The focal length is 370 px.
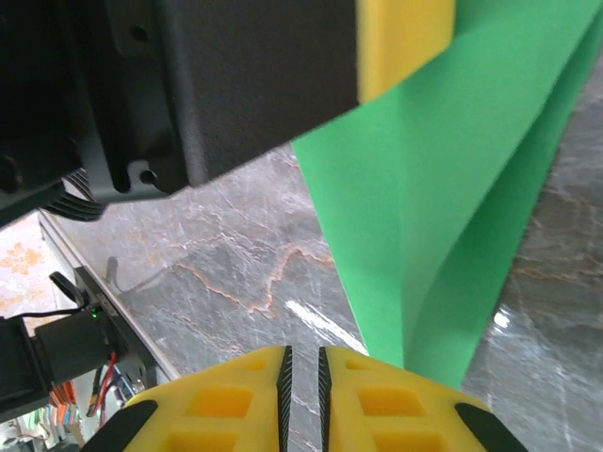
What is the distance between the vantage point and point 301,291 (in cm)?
15.9

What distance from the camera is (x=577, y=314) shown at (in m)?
0.087

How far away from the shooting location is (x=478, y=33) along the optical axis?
3.40 inches

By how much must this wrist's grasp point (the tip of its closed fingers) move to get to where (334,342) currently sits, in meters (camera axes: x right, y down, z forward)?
(0.011, 0.014, 0.058)

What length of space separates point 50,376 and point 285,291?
0.991ft

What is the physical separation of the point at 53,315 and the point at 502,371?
17.81 inches

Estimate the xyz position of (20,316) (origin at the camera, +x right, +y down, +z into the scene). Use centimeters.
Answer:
(-27.2, 9.0, 34.8)

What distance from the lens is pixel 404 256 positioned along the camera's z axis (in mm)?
117

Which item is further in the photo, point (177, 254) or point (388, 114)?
point (177, 254)

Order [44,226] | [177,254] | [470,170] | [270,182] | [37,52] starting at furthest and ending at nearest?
[44,226] > [177,254] > [270,182] > [470,170] > [37,52]

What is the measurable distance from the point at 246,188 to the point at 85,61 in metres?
0.106

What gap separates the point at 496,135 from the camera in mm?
90

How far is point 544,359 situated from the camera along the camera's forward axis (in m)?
0.095

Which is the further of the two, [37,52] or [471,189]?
[471,189]

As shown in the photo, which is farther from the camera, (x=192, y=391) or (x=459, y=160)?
(x=459, y=160)

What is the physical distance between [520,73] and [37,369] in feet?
1.354

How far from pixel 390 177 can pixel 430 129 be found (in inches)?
0.76

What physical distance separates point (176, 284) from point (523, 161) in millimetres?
226

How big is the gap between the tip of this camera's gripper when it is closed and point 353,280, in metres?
0.047

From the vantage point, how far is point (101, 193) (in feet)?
0.240

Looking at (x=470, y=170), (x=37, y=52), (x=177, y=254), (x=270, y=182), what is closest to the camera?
(x=37, y=52)

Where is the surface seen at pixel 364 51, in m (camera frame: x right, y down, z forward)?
(0.010, -0.030, 0.064)

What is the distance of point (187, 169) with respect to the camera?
7.0 centimetres

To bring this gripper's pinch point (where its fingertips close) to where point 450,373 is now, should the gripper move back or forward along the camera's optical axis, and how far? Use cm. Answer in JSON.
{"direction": "forward", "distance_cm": 2.0}

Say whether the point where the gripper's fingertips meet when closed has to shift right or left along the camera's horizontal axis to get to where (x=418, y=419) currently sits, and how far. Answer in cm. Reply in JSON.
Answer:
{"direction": "right", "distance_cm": 1.8}

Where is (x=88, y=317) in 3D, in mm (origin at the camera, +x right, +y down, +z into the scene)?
(-222, 97, 373)

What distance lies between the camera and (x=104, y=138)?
7.0 cm
